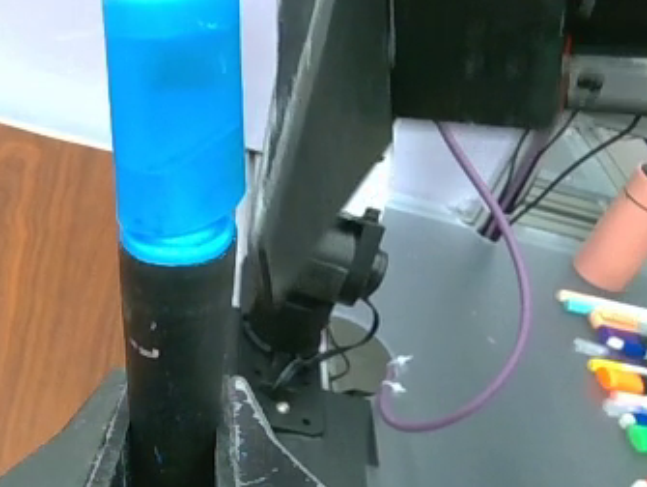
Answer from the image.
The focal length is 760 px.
the pen near column 176, row 358 depth estimate	10.5 cm.
the spot at pixel column 174, row 383 z-depth	10.7 cm.
measured depth of the spot at pixel column 205, row 2	9.0 cm.
the spot at pixel column 174, row 136 camera range	9.5 cm.
farthest of the spot at pixel column 58, row 76 and the spot at pixel column 481, row 377	The spot at pixel column 58, row 76.
3D distance between the spot at pixel column 174, row 136 and the pen near column 176, row 358	3.2 cm.
real distance the spot at pixel column 532, row 460 to the spot at pixel column 58, row 76	60.5 cm.
direct distance the spot at pixel column 364, row 387–the spot at pixel column 205, row 2	55.6 cm.
